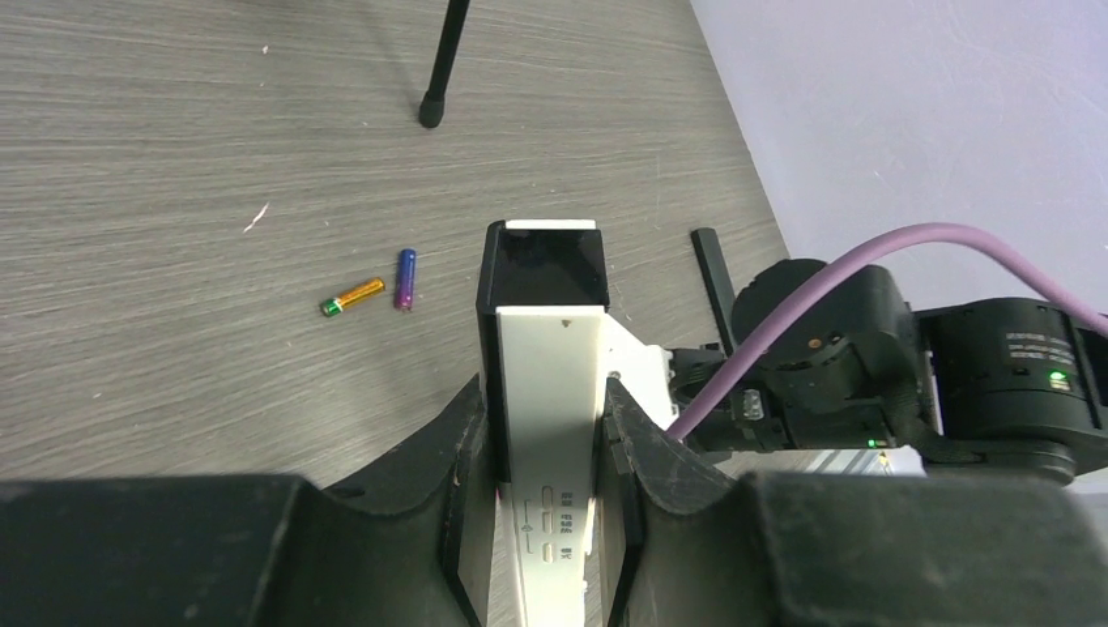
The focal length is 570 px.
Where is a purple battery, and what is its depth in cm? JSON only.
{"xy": [405, 273], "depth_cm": 38.8}
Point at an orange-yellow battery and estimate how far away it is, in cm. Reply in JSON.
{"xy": [371, 288], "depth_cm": 36.7}
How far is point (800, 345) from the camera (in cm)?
24.7
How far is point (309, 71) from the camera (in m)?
0.391
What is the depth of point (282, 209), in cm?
35.3
